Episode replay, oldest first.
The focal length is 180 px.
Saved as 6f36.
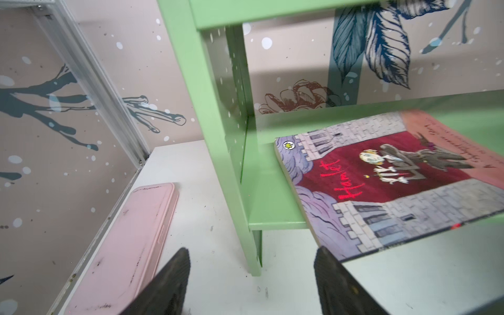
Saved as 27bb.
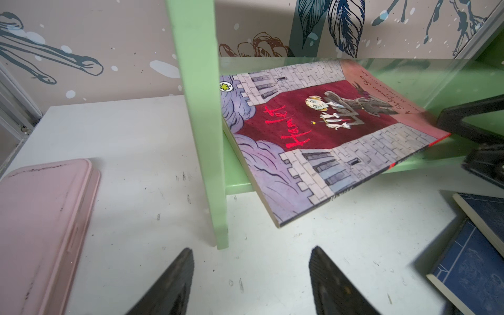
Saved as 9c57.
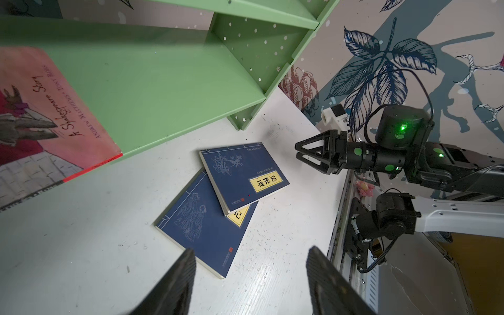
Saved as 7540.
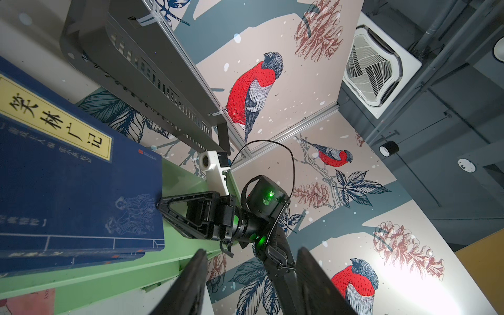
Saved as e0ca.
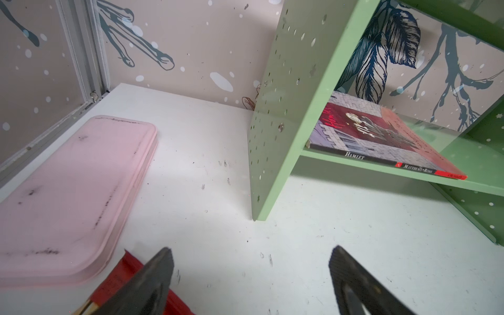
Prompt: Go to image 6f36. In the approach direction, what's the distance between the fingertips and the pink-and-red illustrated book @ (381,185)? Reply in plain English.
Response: 3 inches in the pointing direction.

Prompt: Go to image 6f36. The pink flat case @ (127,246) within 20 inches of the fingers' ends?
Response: yes

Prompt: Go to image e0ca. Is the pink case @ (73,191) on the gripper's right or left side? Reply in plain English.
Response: Should be left.

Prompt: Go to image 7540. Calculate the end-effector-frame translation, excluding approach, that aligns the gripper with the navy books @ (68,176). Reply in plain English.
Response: Adjust 6 inches to the left and 0 inches up.

